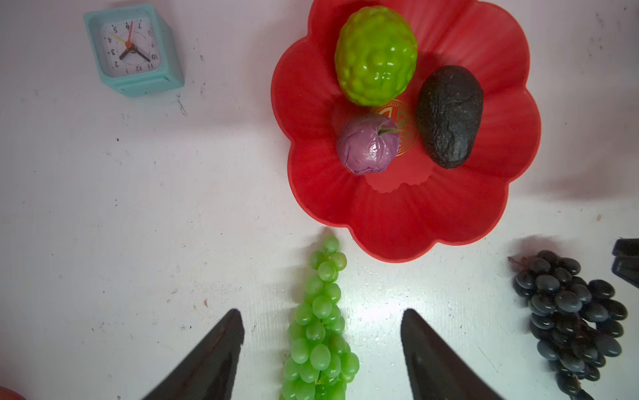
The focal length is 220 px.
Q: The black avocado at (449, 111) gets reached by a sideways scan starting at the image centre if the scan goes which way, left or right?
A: right
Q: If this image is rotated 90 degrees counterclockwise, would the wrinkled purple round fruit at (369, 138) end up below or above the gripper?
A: above
